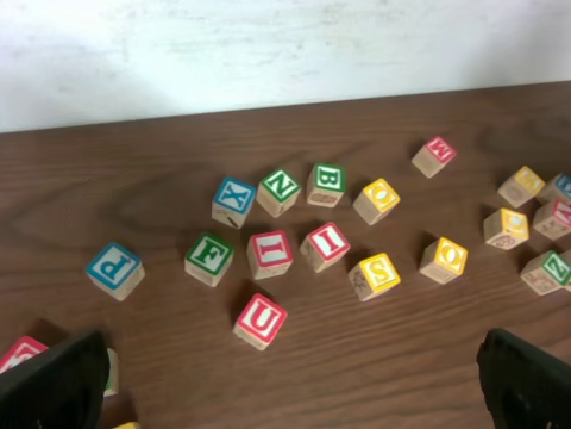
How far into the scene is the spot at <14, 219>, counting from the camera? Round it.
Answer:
33cm.
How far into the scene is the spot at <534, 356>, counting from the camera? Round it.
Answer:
8cm.
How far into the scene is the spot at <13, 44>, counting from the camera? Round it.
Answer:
30cm.
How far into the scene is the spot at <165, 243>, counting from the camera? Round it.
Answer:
34cm.
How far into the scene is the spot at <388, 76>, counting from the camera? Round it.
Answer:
47cm.
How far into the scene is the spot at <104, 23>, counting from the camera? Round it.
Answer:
30cm.
